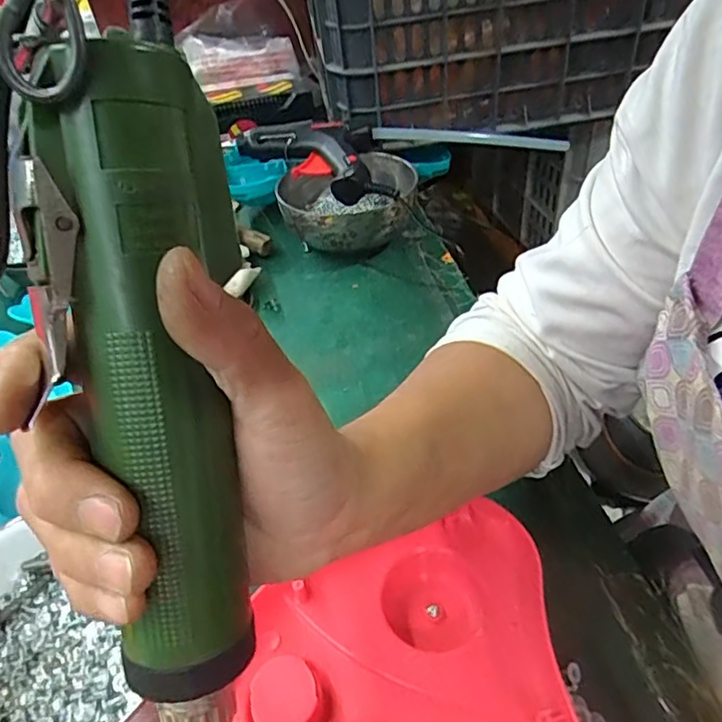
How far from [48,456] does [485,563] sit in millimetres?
242

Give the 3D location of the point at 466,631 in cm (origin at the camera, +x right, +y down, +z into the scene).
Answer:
(5.7, 14.6, 31.1)

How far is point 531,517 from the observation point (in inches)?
15.30

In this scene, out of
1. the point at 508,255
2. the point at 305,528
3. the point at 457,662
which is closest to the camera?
the point at 305,528

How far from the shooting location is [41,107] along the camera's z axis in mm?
142

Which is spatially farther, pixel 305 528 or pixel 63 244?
pixel 305 528

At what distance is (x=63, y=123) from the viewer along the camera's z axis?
0.15m

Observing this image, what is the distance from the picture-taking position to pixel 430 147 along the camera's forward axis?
0.66m

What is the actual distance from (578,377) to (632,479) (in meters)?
0.41

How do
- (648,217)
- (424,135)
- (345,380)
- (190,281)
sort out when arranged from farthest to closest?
(424,135)
(345,380)
(648,217)
(190,281)

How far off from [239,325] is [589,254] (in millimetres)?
199

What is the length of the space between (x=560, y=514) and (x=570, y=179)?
58.6 centimetres

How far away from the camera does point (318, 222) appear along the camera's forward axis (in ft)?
1.83

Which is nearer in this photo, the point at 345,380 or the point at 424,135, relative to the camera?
the point at 345,380

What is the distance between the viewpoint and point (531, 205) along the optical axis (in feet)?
3.11

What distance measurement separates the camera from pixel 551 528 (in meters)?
0.38

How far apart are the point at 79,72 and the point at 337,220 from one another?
417mm

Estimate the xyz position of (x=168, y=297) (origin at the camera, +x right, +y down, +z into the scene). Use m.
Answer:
(-0.047, -0.015, 0.141)

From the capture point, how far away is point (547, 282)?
0.31 metres

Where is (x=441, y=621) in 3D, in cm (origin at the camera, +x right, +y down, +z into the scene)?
(4.4, 14.4, 31.8)

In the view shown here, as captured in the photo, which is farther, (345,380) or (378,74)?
(378,74)

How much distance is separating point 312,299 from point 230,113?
0.963ft

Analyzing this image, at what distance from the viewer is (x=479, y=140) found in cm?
67.3
